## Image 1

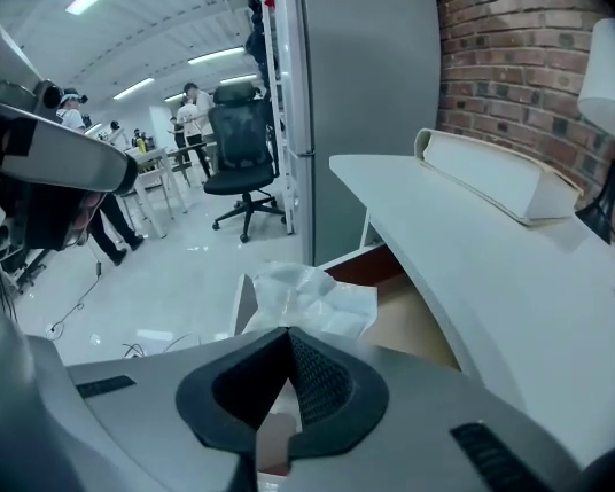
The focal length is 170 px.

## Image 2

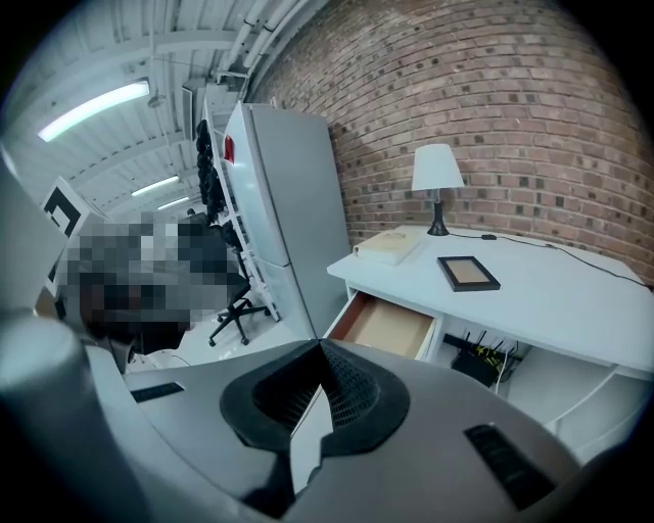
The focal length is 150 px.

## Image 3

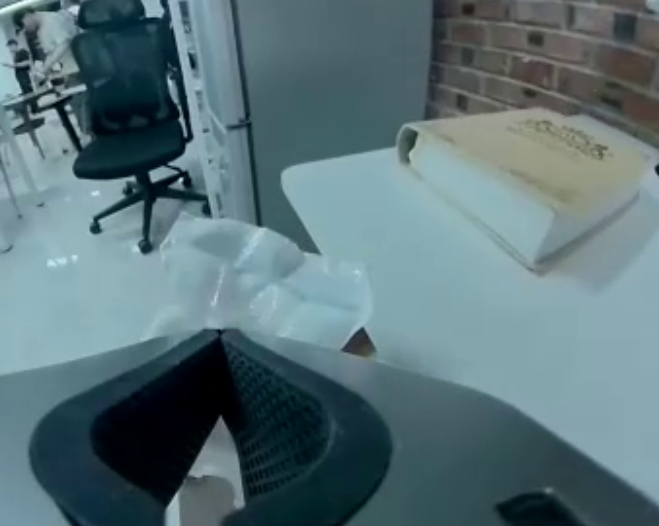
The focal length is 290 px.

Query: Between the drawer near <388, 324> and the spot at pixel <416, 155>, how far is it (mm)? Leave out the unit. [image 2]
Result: 670
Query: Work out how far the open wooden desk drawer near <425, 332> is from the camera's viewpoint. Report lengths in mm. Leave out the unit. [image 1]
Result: 236
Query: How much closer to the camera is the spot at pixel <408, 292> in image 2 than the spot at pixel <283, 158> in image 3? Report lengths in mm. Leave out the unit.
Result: 327
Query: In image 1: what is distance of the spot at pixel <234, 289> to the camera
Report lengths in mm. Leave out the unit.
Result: 959
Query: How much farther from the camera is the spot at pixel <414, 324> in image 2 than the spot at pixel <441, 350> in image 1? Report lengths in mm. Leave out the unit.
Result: 263
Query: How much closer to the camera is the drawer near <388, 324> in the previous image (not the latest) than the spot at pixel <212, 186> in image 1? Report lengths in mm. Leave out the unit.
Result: 537
